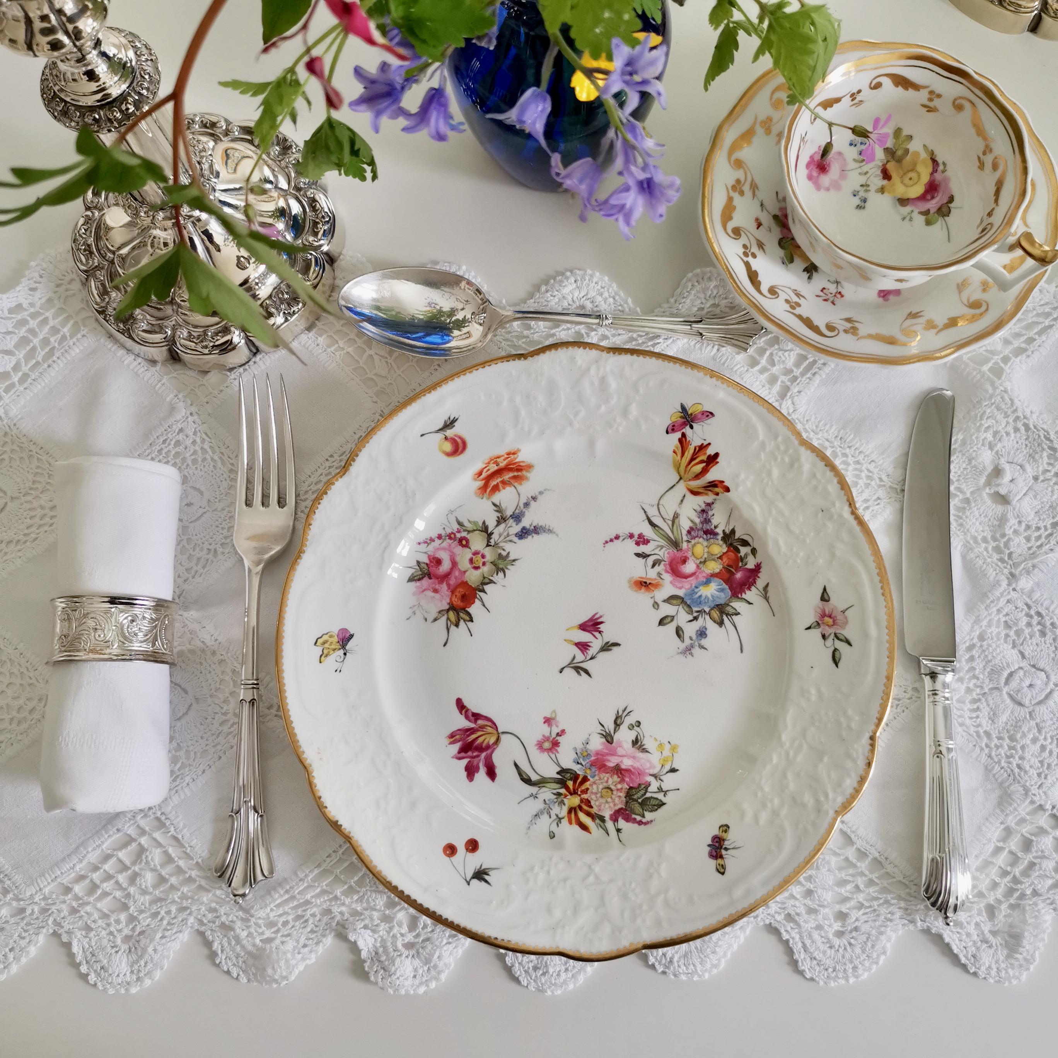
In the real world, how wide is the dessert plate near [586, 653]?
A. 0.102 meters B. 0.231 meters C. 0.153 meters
B
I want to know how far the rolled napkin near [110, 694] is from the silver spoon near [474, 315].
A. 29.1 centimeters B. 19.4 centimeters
B
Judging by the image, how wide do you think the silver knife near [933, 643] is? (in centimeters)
1.8 centimeters
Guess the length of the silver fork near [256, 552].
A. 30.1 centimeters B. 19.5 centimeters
B
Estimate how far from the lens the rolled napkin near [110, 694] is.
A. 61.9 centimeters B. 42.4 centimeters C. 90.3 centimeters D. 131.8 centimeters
B
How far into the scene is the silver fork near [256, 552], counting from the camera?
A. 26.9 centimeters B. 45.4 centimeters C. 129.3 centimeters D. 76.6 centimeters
B
